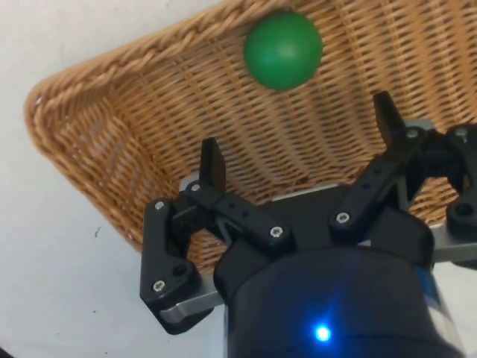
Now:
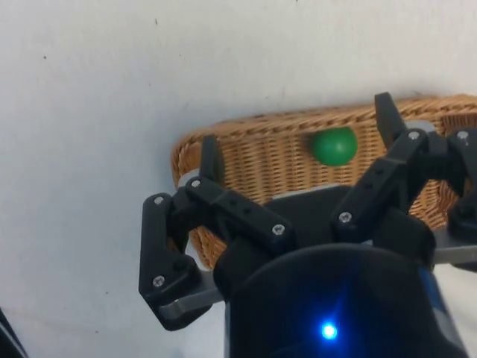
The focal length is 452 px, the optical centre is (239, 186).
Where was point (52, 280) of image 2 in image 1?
[29, 307]
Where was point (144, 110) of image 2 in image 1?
[14, 73]
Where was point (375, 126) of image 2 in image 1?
[355, 2]
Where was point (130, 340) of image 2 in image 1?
[146, 357]
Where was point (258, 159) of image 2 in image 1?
[191, 106]
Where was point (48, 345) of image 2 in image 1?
out of view
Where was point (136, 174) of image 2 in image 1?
[51, 165]
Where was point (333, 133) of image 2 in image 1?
[269, 30]
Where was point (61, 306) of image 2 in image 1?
[54, 333]
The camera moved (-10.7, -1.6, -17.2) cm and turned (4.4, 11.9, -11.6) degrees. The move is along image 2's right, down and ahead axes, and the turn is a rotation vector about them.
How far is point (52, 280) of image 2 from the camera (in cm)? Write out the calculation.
In image 1: (29, 307)
Lens distortion: small
With the camera's turn undone = (29, 307) rotated by (-4.4, -11.9, 11.6) degrees = (-134, 302)
Disparity in x = -134 - 52 = -186 px
Pixels from centre = -134 - 239 = -373 px
Depth = (focal length * move right - pixels from centre * move ahead) / disparity = (452 * (-10.7) - (-373) * (-17.2)) / (-186) = (-4836.4 - 6415.6) / (-186) = -11252 / (-186) = 60.5 cm
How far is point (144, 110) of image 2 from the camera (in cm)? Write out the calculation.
In image 1: (14, 73)
Lens distortion: small
With the camera's turn undone = (14, 73) rotated by (-4.4, -11.9, 11.6) degrees = (-83, 39)
Disparity in x = -83 - 144 = -227 px
Pixels from centre = -83 - 239 = -322 px
Depth = (focal length * move right - pixels from centre * move ahead) / disparity = (452 * (-10.7) - (-322) * (-17.2)) / (-227) = (-4836.4 - 5538.4) / (-227) = -10374.8 / (-227) = 45.7 cm
